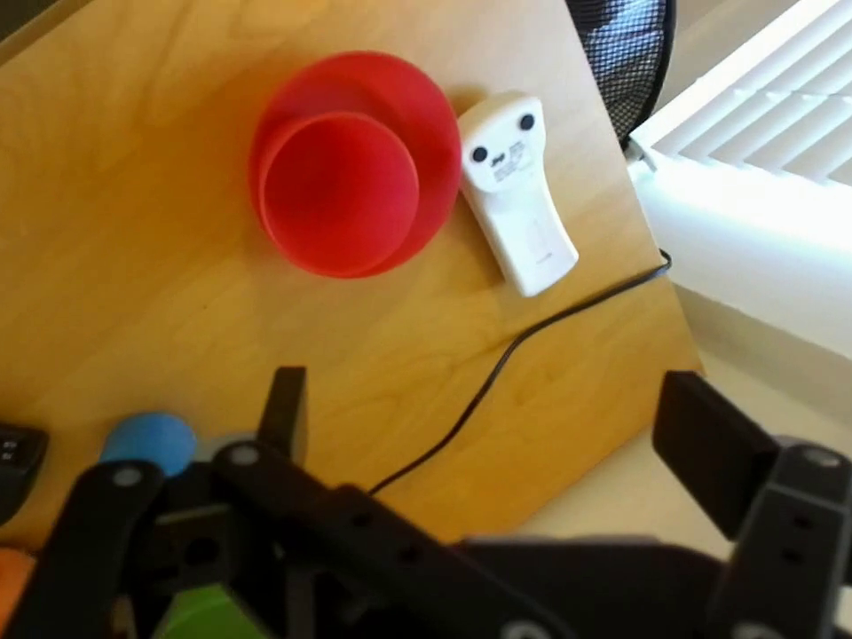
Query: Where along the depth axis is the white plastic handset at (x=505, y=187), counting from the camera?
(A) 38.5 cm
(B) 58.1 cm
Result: (A) 38.5 cm
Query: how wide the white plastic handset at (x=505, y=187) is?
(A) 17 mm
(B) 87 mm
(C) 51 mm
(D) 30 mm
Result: (C) 51 mm
